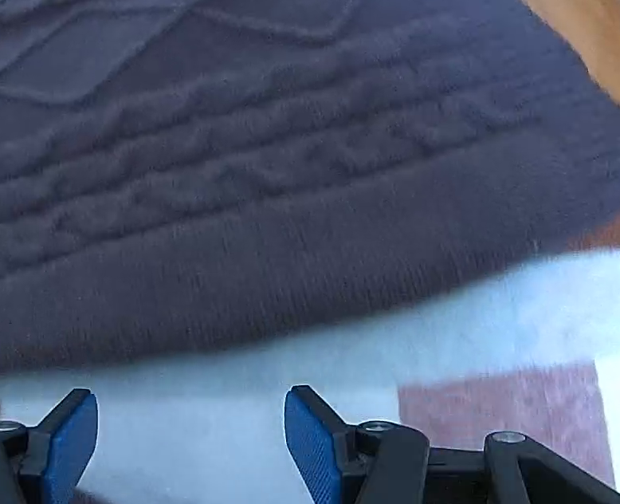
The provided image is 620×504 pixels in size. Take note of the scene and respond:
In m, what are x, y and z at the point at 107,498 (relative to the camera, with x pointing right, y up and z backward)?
(-0.061, -0.077, -0.166)

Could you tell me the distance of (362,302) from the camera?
192 mm

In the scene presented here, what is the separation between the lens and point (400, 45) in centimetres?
24.5

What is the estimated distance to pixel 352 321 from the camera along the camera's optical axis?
193 mm

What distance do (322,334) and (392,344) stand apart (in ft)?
0.075

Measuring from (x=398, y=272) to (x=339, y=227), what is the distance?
0.083ft

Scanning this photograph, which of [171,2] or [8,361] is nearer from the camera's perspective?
[8,361]

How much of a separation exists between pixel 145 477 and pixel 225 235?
3.34 inches

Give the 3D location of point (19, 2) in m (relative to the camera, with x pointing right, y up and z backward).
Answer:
(-0.163, 0.148, -0.295)

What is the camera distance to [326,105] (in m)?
0.229

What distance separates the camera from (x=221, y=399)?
18.2cm

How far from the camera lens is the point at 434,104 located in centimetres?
22.8

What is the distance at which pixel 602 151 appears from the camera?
8.44 inches

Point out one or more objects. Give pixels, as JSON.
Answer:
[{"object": "dark brown cable-knit sweater", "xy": [117, 96]}]

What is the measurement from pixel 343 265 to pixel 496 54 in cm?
12.4

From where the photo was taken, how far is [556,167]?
0.693 ft
